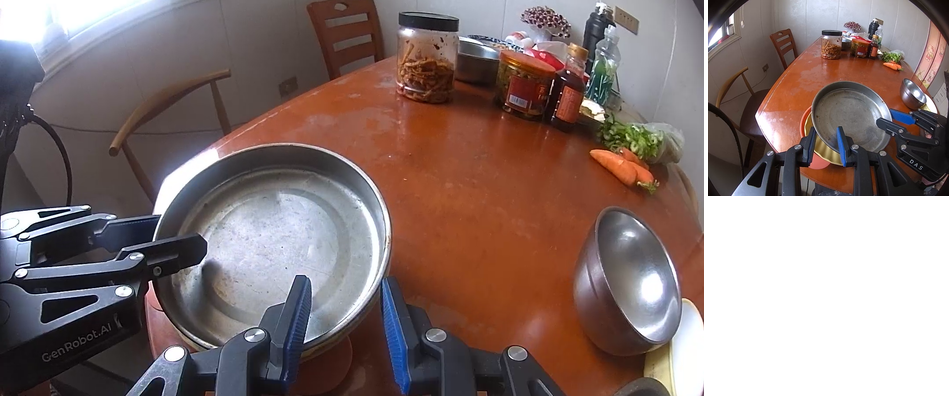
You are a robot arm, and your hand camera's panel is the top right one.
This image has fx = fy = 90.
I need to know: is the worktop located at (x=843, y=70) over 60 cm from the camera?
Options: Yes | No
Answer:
No
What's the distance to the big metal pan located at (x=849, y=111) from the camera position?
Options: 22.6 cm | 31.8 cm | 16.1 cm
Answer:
16.1 cm
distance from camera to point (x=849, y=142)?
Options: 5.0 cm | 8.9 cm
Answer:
8.9 cm
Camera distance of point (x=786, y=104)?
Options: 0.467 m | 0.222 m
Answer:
0.222 m
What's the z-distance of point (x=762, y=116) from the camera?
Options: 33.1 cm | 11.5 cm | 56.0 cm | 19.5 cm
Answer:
19.5 cm
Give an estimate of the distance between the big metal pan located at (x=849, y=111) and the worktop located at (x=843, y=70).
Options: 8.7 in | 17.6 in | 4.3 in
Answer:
8.7 in
